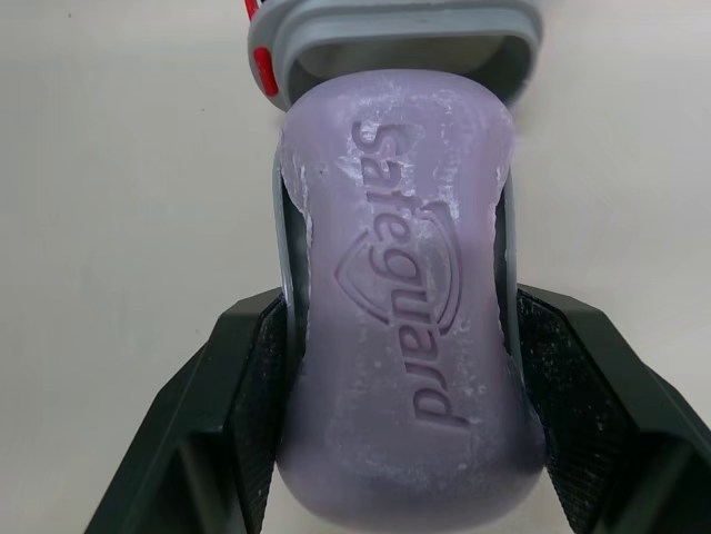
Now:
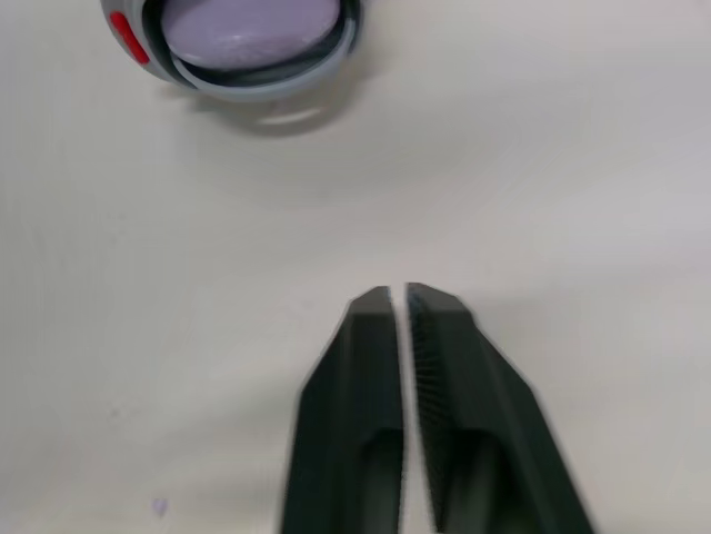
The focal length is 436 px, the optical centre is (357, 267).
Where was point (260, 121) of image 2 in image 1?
hidden
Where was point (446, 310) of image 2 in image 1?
on the gripper
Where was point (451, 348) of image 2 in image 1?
on the gripper
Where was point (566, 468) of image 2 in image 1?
on the gripper
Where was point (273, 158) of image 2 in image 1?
hidden
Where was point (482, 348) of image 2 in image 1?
on the gripper
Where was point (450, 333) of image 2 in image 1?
on the gripper
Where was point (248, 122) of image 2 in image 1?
hidden
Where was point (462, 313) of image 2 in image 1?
on the gripper
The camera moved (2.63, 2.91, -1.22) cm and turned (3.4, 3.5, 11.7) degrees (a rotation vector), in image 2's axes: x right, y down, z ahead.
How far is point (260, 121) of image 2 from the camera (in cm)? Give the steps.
Same point in image 1: hidden, so can't triangulate
Depth by eye: about 14.7 cm
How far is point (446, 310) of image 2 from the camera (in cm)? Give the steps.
Same point in image 1: it moves with the camera, so can't triangulate
Depth by eye: about 7.7 cm
